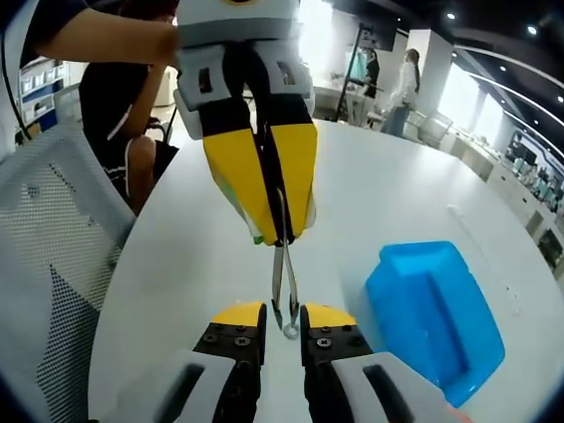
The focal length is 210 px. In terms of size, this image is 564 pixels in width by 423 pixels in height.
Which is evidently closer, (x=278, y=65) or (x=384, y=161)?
(x=278, y=65)

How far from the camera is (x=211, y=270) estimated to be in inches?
7.71

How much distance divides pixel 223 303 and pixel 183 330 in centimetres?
4.5

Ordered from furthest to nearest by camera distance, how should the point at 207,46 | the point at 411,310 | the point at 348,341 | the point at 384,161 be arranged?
1. the point at 384,161
2. the point at 411,310
3. the point at 207,46
4. the point at 348,341

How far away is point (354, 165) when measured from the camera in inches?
16.98

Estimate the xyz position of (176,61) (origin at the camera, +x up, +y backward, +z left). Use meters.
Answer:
(0.092, -0.094, 0.065)

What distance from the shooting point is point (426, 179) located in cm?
46.1

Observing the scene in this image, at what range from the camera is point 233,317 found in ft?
0.29

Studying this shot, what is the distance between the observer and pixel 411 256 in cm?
19.0

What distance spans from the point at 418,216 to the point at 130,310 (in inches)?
16.80

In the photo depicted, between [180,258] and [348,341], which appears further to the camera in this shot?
[180,258]

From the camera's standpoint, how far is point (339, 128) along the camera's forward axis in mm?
640

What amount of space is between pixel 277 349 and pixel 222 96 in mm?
179

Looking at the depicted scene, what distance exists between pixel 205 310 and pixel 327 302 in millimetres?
112

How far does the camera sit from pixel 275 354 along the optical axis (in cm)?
14.2

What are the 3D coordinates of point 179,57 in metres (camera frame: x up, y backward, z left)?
(0.093, -0.092, 0.062)

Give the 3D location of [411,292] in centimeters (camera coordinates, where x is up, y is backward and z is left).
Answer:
(-9.4, -19.8, -14.8)

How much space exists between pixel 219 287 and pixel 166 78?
3.91 meters

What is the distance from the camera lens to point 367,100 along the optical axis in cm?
195.0

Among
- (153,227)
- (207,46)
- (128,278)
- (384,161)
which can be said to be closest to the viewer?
(207,46)

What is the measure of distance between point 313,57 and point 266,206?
4.01 m

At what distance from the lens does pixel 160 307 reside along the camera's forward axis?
15.3 cm

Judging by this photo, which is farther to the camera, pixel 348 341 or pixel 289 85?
pixel 289 85
